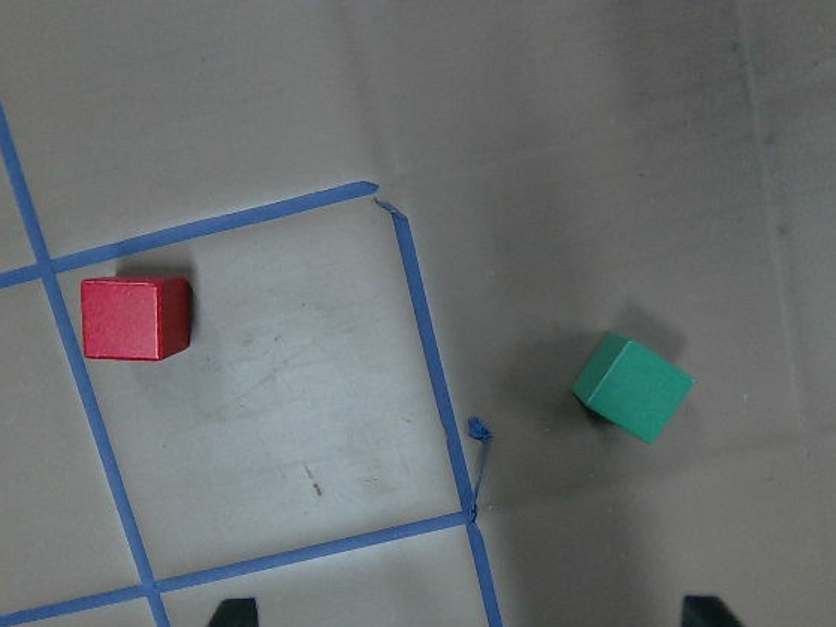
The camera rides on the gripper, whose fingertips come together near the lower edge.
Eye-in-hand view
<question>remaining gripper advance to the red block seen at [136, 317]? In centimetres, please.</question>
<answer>26.8 centimetres more.</answer>
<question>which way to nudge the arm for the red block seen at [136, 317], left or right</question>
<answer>Going by the photo, left.</answer>
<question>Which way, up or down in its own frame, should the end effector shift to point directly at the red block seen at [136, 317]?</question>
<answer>Shift up.</answer>
